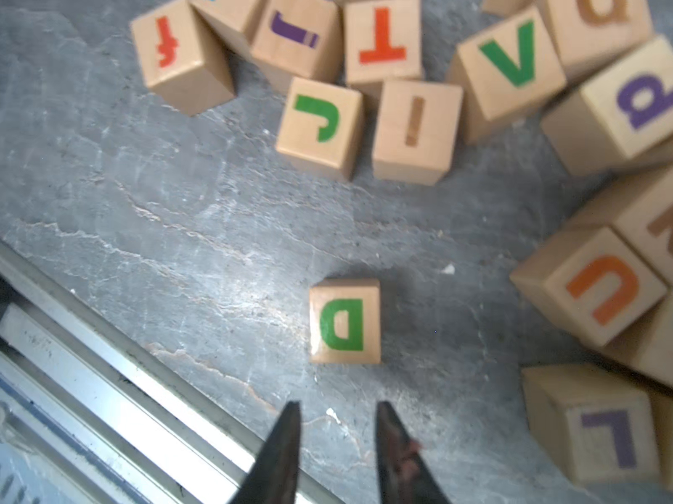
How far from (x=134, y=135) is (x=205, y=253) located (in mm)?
77

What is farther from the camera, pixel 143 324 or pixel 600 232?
pixel 143 324

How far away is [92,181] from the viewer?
169 mm

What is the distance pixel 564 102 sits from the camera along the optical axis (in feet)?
0.35

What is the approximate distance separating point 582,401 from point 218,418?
0.17 meters

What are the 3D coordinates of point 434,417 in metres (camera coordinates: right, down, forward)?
(0.049, 0.077, 0.139)

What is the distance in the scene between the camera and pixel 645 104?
96 millimetres

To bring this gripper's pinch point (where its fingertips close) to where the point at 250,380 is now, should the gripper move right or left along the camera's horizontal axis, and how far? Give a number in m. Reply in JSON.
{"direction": "left", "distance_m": 0.050}

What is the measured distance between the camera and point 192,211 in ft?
0.52

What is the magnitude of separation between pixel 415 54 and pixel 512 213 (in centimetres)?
7.8

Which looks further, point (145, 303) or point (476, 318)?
point (145, 303)

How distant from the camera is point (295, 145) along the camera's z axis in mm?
117

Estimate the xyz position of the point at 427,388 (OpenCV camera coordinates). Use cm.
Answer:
(4.5, 6.3, 13.9)

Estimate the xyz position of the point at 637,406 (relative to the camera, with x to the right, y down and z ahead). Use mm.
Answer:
(107, 51, 98)

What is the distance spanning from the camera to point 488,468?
0.14 meters

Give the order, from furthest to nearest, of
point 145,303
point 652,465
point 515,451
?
point 145,303
point 515,451
point 652,465

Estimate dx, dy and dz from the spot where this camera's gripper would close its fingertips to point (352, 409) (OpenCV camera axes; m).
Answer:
(0.006, 0.025, 0.051)

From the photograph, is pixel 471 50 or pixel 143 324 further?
pixel 143 324

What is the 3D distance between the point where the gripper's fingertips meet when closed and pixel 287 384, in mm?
65

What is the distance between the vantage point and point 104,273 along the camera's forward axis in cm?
17.0

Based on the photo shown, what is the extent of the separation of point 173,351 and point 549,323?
197 millimetres

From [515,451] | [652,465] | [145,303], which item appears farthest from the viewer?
[145,303]

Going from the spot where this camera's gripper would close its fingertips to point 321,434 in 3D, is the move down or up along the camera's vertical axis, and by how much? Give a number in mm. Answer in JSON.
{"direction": "down", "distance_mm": 39}

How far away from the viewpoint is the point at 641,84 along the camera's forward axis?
0.316 feet

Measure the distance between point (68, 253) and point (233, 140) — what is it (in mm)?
122

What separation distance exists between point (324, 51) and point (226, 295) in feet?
0.40

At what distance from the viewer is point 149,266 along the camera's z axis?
164mm
